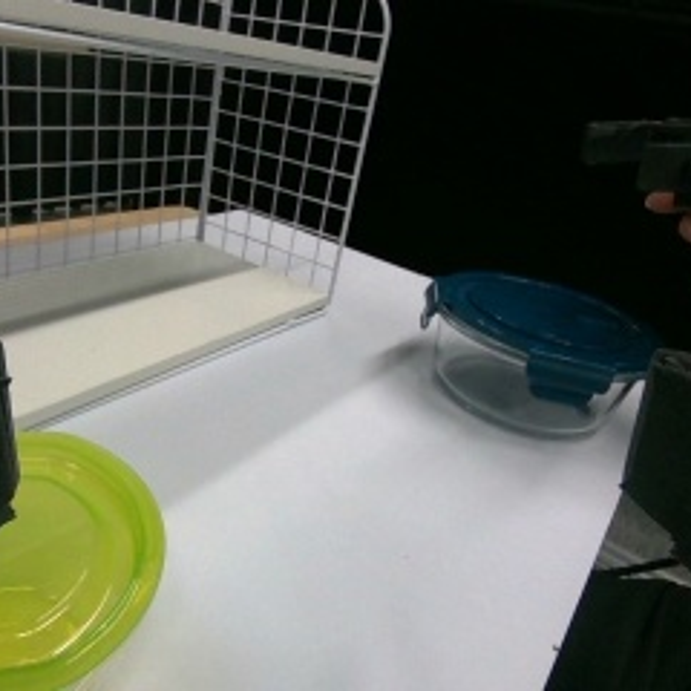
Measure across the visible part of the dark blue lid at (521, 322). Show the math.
Real size ≈ 13.5 cm
Edge pixels: (440, 277), (624, 379)
Size in the image = √((624 − 440)² + (379 − 277)²) = 210 px
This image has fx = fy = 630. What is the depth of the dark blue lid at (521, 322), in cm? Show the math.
Distance = focal length × real size / size in the image = 630 × 13.5 / 210 = 40.5 cm
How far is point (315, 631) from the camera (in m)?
0.243
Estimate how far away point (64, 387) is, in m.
0.343
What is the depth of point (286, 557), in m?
0.276
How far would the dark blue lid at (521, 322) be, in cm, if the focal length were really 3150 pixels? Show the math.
Distance = focal length × real size / size in the image = 3150 × 13.5 / 210 = 202.5 cm
